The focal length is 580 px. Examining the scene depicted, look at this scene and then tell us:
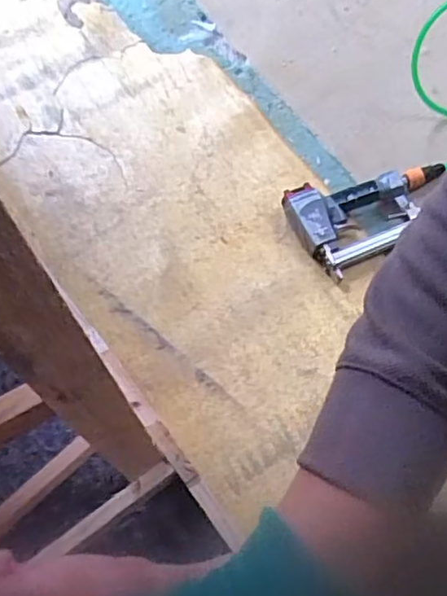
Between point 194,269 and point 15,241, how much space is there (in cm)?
55.5

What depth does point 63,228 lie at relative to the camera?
0.846m

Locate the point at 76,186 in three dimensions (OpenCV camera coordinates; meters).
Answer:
(-0.209, -0.163, 0.880)

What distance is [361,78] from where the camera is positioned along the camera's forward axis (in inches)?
36.29

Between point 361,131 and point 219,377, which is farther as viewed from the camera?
point 361,131

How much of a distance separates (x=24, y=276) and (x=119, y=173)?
2.116 feet

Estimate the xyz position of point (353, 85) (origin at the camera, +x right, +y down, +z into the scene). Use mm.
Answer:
(214, -338, 916)

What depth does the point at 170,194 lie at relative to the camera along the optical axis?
0.869 metres

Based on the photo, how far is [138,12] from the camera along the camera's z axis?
1.034 metres

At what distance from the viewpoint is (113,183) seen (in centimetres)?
87.9

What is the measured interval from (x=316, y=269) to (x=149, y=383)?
275mm

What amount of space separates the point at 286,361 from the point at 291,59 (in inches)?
20.78

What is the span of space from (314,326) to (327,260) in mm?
93

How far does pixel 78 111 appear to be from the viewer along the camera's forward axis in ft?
3.110

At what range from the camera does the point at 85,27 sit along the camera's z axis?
1019 mm

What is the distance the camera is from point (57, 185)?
0.881m

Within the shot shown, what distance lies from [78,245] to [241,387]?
311mm

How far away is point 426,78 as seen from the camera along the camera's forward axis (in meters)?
0.912

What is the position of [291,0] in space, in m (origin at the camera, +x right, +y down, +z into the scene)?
(0.124, -0.512, 1.007)

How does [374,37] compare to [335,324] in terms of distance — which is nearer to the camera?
[335,324]
